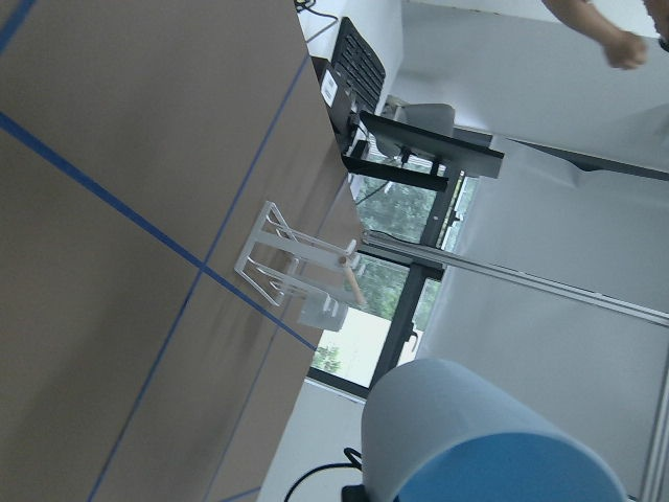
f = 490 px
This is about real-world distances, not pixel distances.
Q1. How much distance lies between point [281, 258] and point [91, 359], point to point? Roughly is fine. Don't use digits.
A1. forty-seven centimetres

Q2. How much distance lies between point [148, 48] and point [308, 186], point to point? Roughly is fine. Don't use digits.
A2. fifty-three centimetres

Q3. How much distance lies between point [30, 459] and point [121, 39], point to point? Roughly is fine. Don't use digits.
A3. forty-two centimetres

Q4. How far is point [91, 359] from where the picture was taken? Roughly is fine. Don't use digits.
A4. fifty-three centimetres

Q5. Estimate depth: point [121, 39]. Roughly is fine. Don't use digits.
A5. forty-four centimetres

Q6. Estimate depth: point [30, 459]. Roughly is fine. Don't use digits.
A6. forty-nine centimetres

